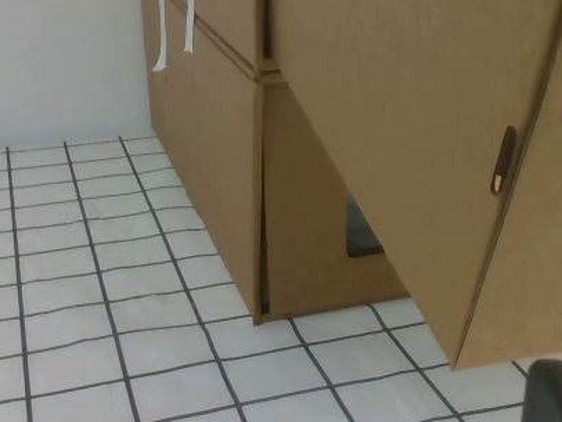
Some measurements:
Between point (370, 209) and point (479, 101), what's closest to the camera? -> Point (479, 101).
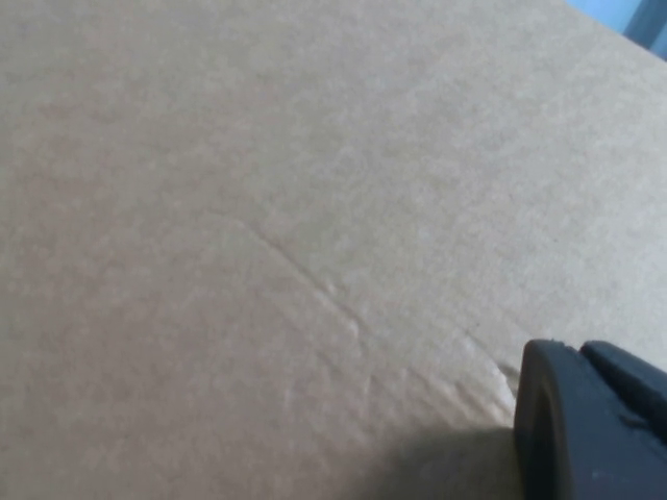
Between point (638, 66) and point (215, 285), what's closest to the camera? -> Point (215, 285).
